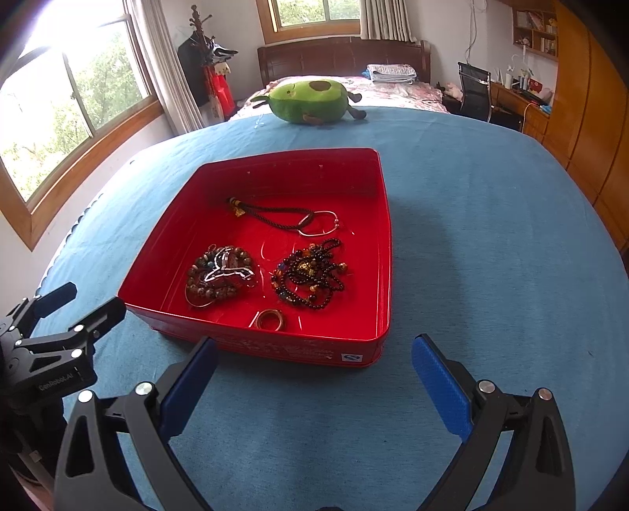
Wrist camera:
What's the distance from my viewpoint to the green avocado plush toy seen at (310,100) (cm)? 42.1 cm
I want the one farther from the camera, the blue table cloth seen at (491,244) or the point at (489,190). the point at (489,190)
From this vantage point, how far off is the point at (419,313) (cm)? 20.4 cm
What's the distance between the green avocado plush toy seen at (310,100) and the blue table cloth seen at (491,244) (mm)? 435 mm
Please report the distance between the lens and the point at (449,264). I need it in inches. 9.0 in
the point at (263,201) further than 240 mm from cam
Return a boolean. true
